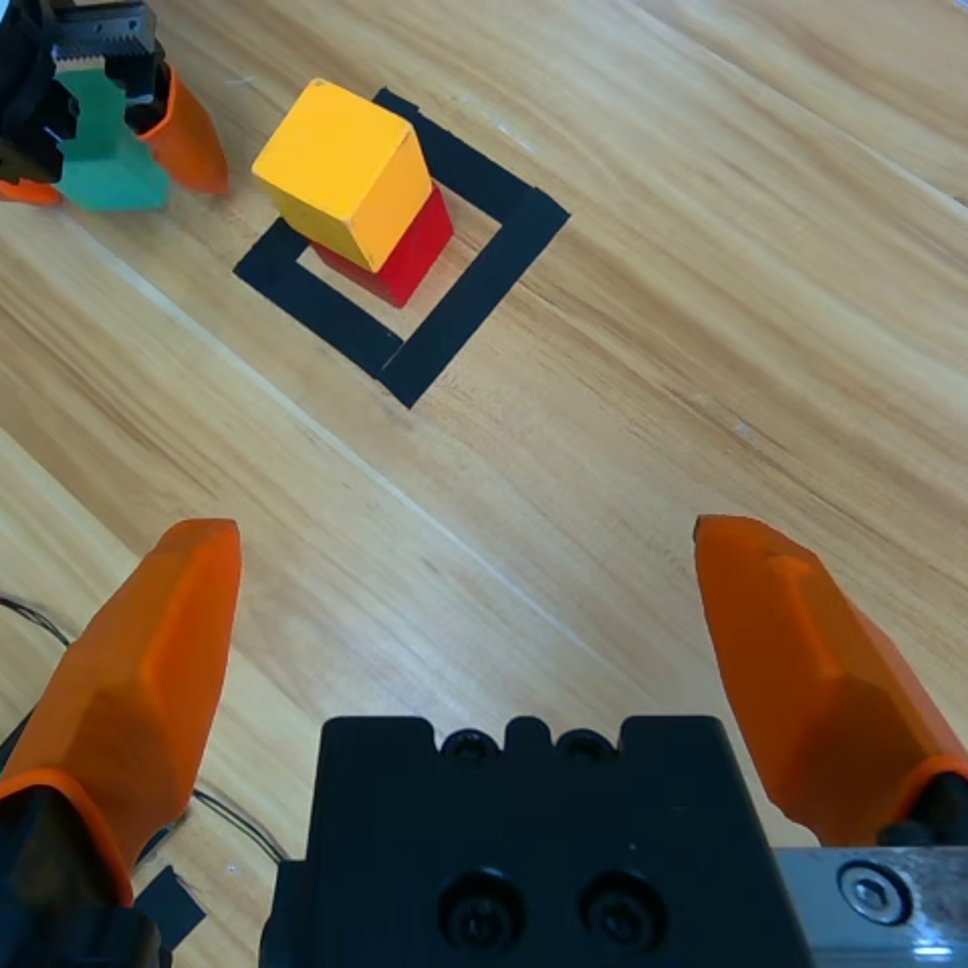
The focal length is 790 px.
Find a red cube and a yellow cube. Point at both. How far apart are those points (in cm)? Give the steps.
Red cube: at (394, 283), depth ~ 30.2 cm
Yellow cube: at (341, 166), depth ~ 24.9 cm
Offset in the image plane ~ 2.6 cm
Depth offset = 30.2 - 24.9 = 5.3 cm
Distance = sqrt(offset in the image plane**2 + depth offset**2) = sqrt(2.6**2 + 5.3**2) = 5.9 cm
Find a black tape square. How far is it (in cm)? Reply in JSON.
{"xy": [404, 364], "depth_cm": 32.2}
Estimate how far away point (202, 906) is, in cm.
30.7
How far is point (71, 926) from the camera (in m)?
0.077
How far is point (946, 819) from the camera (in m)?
0.085
